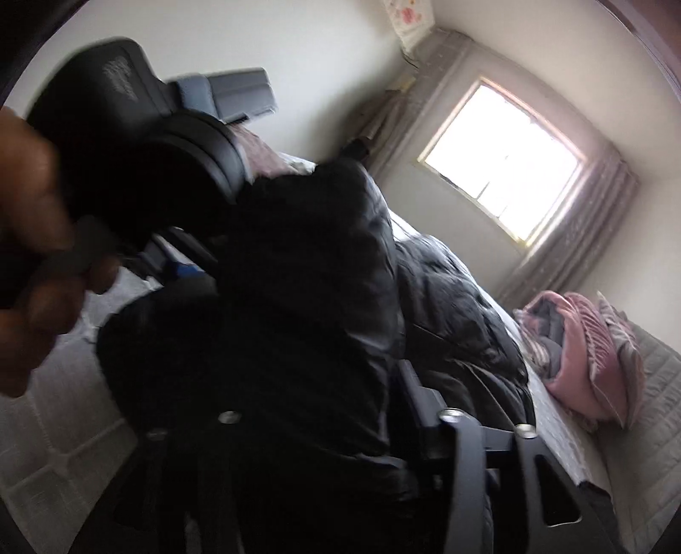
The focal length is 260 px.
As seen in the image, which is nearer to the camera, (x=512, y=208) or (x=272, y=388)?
(x=272, y=388)

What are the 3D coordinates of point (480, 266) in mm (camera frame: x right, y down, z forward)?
(1315, -313, 2221)

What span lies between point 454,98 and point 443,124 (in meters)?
0.34

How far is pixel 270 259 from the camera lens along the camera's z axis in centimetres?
9.5

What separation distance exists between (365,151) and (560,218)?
1.87 m

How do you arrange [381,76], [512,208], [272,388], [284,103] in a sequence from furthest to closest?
[512,208]
[381,76]
[284,103]
[272,388]

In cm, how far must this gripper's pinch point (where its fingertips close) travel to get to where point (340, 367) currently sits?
4.3

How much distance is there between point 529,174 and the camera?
1821mm

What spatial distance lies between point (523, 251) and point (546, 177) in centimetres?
80.7

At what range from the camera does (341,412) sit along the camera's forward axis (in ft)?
0.27

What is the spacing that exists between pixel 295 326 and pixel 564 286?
9.079 feet

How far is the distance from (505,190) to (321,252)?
8.709 ft

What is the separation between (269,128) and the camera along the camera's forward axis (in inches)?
51.30

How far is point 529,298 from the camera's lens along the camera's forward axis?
1980 mm

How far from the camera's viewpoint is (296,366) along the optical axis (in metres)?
0.09

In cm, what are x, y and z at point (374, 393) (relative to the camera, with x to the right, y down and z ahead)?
(1.2, 3.2, 8.6)

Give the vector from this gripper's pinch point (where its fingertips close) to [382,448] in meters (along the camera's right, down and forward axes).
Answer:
(0.012, 0.013, -0.053)

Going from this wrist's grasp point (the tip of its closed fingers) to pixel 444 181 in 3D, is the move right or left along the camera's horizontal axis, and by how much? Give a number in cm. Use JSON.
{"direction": "right", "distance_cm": 94.6}

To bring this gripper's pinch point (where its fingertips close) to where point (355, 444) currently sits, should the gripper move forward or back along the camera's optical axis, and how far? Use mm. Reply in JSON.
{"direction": "back", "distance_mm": 53}

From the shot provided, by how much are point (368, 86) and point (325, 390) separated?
2.26m

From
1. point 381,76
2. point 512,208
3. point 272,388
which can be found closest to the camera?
point 272,388

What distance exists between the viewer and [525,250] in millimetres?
2023

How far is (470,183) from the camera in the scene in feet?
6.85

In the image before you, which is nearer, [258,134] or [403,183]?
[258,134]

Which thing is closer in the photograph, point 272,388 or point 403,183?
point 272,388

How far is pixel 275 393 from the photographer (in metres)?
0.08

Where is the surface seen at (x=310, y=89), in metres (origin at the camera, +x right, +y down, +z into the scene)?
(-0.196, -1.313, 1.245)
